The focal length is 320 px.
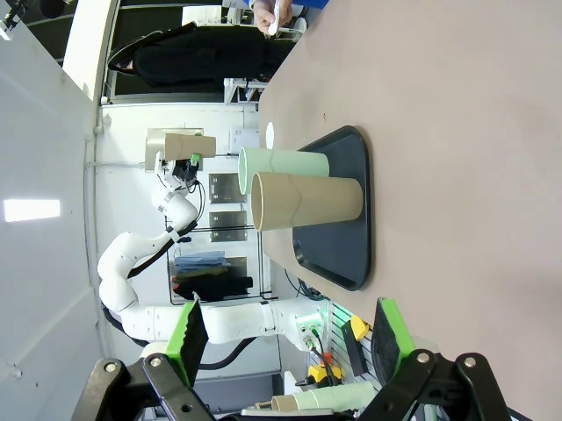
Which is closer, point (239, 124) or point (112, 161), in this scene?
point (112, 161)

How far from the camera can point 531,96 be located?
19.0 centimetres

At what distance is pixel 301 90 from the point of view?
0.707m

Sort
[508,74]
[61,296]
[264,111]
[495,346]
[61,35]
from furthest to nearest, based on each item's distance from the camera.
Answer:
[61,35]
[61,296]
[264,111]
[495,346]
[508,74]

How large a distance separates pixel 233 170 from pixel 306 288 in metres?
3.511

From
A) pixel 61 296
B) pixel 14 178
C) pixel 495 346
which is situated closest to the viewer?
pixel 495 346

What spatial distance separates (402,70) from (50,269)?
3.247m

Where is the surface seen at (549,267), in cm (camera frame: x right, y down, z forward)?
(21.0, 3.6, 18.8)

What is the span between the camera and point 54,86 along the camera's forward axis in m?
2.319

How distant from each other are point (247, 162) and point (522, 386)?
19.36 inches

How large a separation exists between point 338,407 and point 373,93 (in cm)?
66.4

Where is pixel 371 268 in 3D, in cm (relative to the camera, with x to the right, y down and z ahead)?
(12.9, 7.0, 45.9)

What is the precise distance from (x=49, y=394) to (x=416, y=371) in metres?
3.181

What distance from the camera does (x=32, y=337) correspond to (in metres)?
1.922

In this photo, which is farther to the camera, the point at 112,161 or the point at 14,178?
the point at 112,161

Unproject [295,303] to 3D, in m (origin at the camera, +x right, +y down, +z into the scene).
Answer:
(0.037, 0.261, 1.001)

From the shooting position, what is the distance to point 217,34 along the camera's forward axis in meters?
2.044

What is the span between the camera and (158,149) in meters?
4.051

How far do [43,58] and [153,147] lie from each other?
2.139m

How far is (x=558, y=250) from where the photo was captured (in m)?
0.179

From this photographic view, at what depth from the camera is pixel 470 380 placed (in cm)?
8.4

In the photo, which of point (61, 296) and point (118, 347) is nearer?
point (61, 296)

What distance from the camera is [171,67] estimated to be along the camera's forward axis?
209.3 cm
